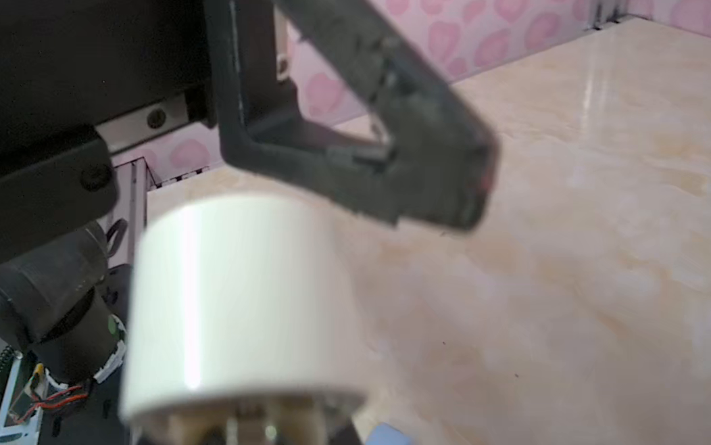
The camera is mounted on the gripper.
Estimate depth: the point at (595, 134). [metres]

0.529

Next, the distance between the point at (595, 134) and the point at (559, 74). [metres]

0.131

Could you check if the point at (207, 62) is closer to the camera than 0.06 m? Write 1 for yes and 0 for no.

0

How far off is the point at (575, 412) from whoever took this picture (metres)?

0.332

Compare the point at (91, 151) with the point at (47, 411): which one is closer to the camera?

point at (91, 151)

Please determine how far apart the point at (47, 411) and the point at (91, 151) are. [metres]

0.339

